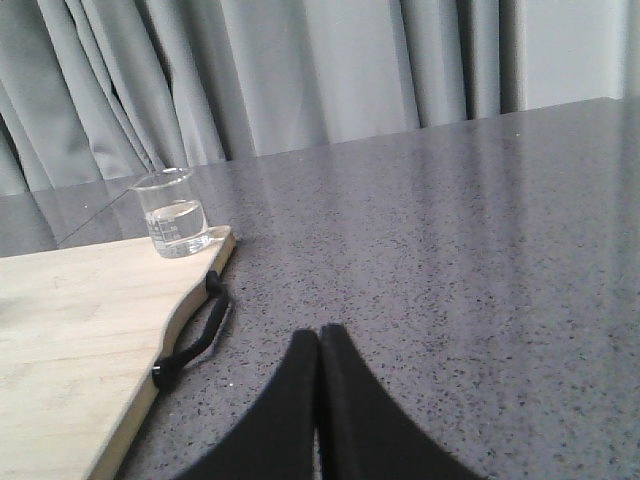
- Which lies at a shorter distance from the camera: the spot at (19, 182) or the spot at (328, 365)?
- The nearer one is the spot at (328, 365).
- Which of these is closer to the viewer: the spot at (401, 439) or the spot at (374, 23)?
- Going with the spot at (401, 439).
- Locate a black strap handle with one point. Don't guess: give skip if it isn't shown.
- (213, 323)
